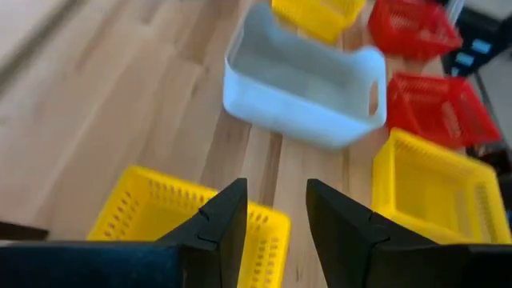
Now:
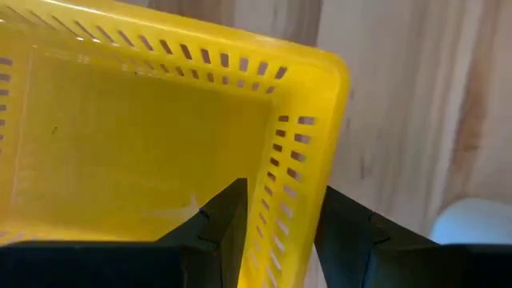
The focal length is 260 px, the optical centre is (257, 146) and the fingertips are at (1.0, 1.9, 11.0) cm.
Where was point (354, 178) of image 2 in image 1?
[293, 280]
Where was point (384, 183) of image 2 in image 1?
[309, 285]
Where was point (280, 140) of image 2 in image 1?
[261, 252]
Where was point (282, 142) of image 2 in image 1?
[263, 253]
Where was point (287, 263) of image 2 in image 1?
out of view
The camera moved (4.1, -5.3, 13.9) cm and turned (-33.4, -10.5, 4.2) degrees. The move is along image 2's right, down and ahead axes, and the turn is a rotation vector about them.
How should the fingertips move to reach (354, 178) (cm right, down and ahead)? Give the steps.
Same point in image 1: (293, 280)
Lens distortion: small
With the camera's turn undone = (293, 280) rotated by (33.4, 10.5, -4.2) degrees = (342, 115)
Disparity in y = 115 - 178 = -63 px
Pixels from centre = 115 - 146 = -31 px
Depth = (focal length * move down - pixels from centre * move ahead) / disparity = (260 * (-5.3) - (-31) * 13.9) / (-63) = (-1378 - (-430.9)) / (-63) = -947.1 / (-63) = 15.0 cm
Right of the camera = (x - centre x) * depth / focal length = (354 - 257) * 15.0 / 260 = 5.6 cm
Down from the camera = (y - centre y) * depth / focal length = (178 - 146) * 15.0 / 260 = 1.8 cm
Offset = (right, down, depth) - fingertips = (5.6, 1.8, 15.0) - (1.0, 1.9, 11.0) = (4.6, -0.1, 4.0) cm
Between the fingers? no
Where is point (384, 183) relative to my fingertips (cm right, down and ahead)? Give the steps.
Same point in image 1: (309, 285)
Lens distortion: small
With the camera's turn undone = (309, 285) rotated by (33.4, 10.5, -4.2) degrees = (357, 119)
Disparity in y = 119 - 183 = -64 px
Pixels from centre = 119 - 146 = -27 px
Depth = (focal length * move down - pixels from centre * move ahead) / disparity = (260 * (-5.3) - (-27) * 13.9) / (-64) = (-1378 - (-375.3)) / (-64) = -1002.7 / (-64) = 15.7 cm
Right of the camera = (x - centre x) * depth / focal length = (384 - 257) * 15.7 / 260 = 7.7 cm
Down from the camera = (y - centre y) * depth / focal length = (183 - 146) * 15.7 / 260 = 2.2 cm
Offset = (right, down, depth) - fingertips = (7.7, 2.2, 15.7) - (1.0, 1.9, 11.0) = (6.7, 0.3, 4.7) cm
Between the fingers? no
